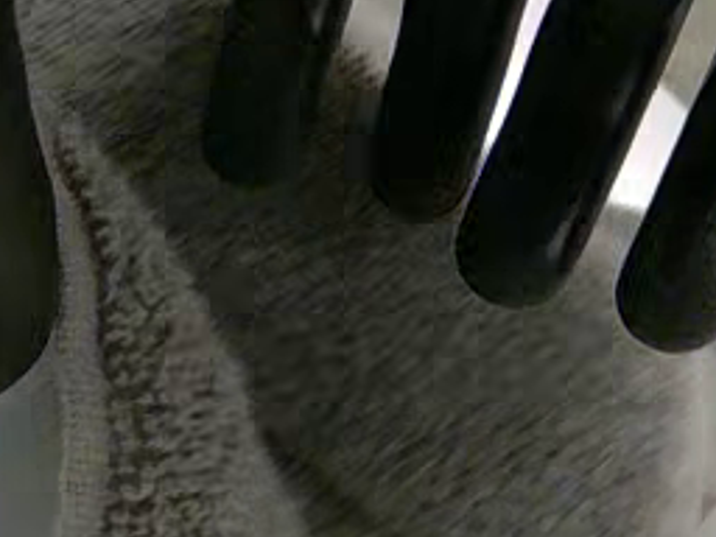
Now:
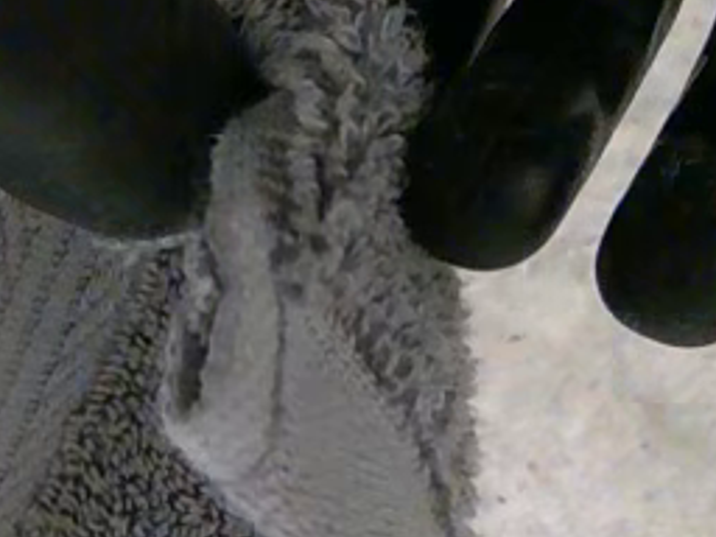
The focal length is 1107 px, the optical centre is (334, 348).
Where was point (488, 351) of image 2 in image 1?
out of view
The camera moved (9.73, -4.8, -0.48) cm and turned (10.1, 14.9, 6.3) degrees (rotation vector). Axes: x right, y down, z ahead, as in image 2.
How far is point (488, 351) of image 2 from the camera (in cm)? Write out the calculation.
Match in image 1: out of view, so can't triangulate
Depth: about 66.0 cm
